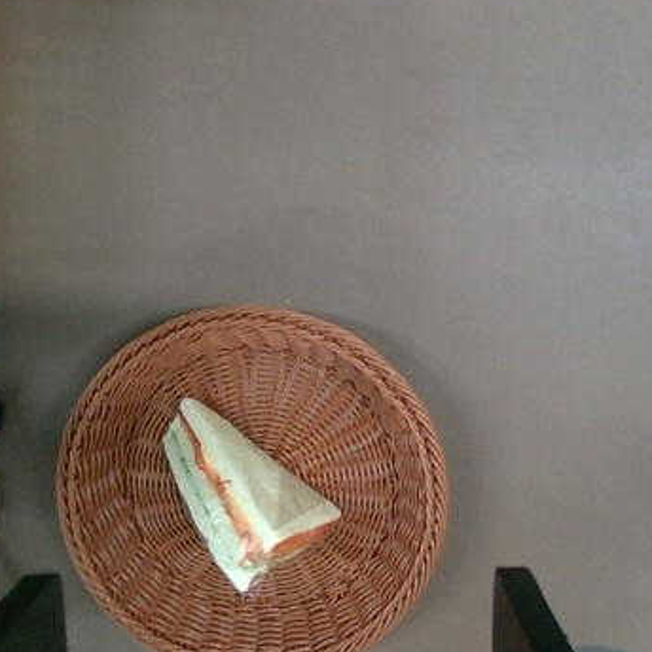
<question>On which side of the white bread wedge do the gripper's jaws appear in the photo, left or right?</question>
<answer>Right</answer>
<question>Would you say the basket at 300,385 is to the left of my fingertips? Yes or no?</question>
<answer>Yes</answer>
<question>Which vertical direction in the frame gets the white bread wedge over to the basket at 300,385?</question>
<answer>Up</answer>
